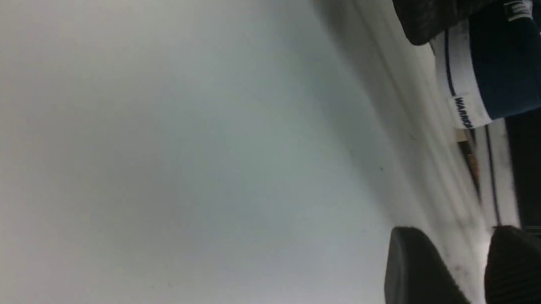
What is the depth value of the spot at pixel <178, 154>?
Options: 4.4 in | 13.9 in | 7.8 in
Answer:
7.8 in
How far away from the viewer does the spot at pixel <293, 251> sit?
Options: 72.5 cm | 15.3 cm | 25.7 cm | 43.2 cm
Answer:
25.7 cm
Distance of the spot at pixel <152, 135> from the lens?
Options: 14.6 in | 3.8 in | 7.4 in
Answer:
7.4 in
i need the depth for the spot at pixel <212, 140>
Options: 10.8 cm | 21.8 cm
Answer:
21.8 cm
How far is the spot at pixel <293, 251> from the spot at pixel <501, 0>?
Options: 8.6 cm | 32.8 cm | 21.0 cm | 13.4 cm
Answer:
21.0 cm
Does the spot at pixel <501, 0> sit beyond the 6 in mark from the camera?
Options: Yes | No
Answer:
Yes
